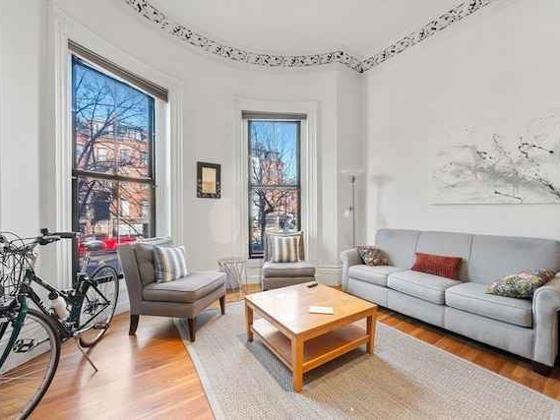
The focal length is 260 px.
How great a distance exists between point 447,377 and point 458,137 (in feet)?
8.37

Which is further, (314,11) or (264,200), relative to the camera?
(264,200)

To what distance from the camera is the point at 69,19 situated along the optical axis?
2.48 meters

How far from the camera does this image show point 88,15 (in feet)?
8.73

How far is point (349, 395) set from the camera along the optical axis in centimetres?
160

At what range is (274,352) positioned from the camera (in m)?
1.89

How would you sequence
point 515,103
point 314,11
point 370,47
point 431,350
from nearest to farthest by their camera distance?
point 431,350, point 515,103, point 314,11, point 370,47

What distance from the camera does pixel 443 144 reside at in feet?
10.1

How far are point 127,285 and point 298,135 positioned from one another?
10.4 ft

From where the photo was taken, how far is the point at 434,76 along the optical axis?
3.21 metres

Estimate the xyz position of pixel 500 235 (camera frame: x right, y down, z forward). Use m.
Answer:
(2.34, 0.27, 2.59)

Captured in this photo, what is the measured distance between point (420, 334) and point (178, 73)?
4205 mm

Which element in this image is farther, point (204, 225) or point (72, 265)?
point (204, 225)

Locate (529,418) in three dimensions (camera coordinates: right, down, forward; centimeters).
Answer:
(140, 117, 136)

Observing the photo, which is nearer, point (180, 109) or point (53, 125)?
point (53, 125)

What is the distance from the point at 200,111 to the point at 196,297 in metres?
2.61

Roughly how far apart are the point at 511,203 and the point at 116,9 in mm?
4698

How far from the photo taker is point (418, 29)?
10.8 ft

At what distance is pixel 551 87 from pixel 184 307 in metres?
3.93

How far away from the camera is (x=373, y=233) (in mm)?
3998

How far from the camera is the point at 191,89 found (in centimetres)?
365

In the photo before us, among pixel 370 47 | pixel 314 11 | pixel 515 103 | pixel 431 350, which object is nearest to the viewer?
pixel 431 350

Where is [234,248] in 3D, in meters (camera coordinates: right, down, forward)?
(-0.68, 0.58, 3.97)
